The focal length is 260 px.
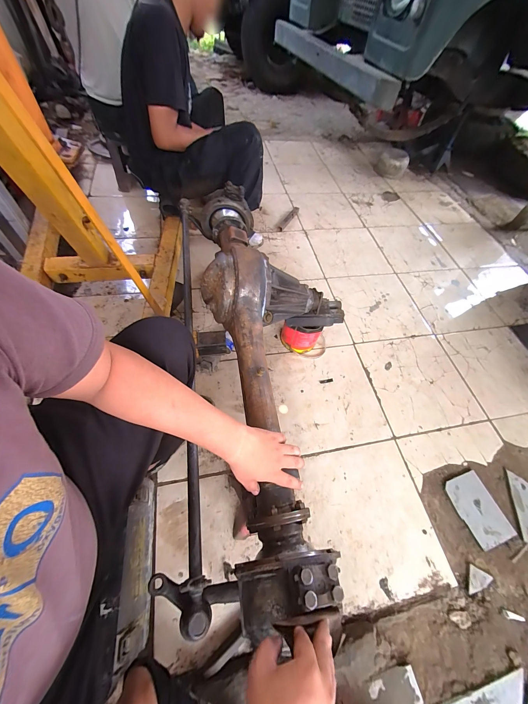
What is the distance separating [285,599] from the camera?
0.39 meters

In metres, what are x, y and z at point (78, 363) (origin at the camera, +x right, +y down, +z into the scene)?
(-0.199, 0.012, 0.278)

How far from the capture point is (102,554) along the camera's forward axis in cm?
42.3

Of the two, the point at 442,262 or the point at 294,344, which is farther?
the point at 442,262

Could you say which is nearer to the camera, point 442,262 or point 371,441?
point 371,441

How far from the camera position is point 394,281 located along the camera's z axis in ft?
4.15

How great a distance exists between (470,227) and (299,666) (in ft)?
6.10

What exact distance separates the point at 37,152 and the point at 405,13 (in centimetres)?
130.4

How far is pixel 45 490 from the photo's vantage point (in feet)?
0.76

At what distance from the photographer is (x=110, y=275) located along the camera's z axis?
991mm

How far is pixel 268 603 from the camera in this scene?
392 millimetres

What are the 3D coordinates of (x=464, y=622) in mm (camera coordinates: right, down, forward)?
(507, 684, 659)

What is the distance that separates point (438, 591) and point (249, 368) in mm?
770

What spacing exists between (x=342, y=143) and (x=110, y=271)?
1.81m

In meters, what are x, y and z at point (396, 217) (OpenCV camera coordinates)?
(0.755, -0.764, 1.485)

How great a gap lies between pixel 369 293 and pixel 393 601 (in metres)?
1.09

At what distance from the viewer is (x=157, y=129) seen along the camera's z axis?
2.965 feet

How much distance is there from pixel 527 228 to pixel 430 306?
2.702 feet

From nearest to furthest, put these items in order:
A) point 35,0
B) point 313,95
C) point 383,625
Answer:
point 383,625 → point 35,0 → point 313,95

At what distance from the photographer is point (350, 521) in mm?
768

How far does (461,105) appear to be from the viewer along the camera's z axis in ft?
4.50

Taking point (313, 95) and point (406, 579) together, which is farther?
point (313, 95)

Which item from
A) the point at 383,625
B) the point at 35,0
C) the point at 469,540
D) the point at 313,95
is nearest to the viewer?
the point at 383,625
